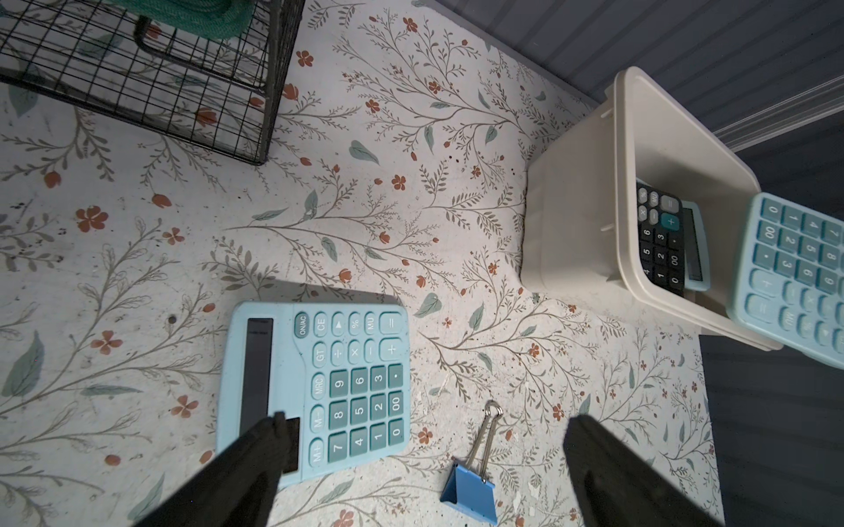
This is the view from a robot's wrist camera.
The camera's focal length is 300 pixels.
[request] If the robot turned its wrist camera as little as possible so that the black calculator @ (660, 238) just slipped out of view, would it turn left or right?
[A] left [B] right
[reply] A
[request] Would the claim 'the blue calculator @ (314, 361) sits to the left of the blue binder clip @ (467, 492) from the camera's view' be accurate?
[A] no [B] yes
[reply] B
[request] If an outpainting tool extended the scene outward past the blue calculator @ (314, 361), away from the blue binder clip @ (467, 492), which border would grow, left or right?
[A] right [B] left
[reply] B
